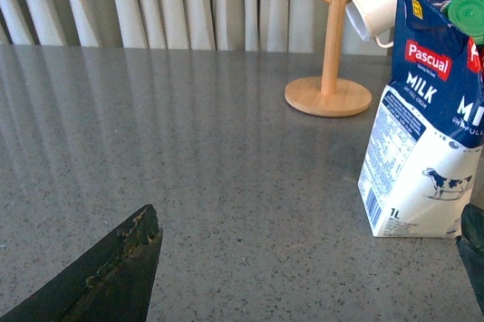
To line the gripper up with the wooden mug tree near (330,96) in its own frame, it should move 0.078 m right and 0.146 m down.
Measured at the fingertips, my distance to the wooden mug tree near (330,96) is 0.438 m.
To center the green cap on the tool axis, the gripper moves 0.114 m right and 0.024 m up.
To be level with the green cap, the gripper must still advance 0.149 m.
